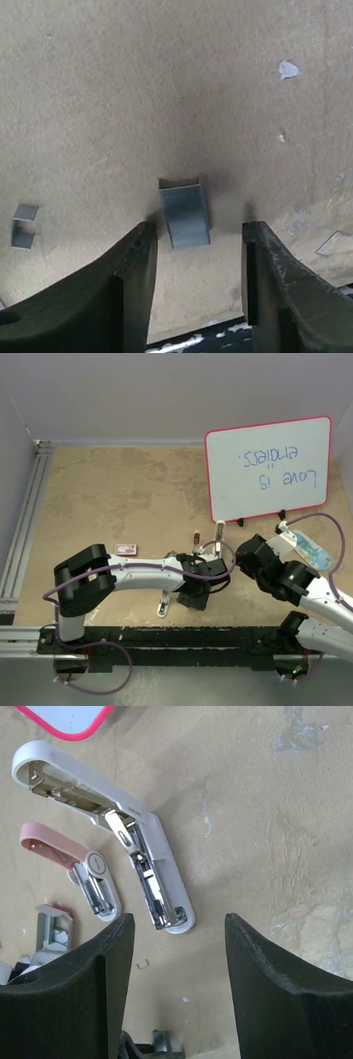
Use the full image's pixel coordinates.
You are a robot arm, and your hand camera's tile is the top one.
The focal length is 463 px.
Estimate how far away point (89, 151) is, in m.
0.131
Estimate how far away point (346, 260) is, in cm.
17.1
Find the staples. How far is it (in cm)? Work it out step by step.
Location: (184, 214)
Edge pixels: (163, 215), (209, 209)
Apparent size = √((209 - 163)² + (215 - 209)²) = 46 px
Actual size ≈ 1.5 cm
Distance = focal length · actual size / apparent size = 463 · 1.5 / 46 = 15.1 cm
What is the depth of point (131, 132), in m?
0.129
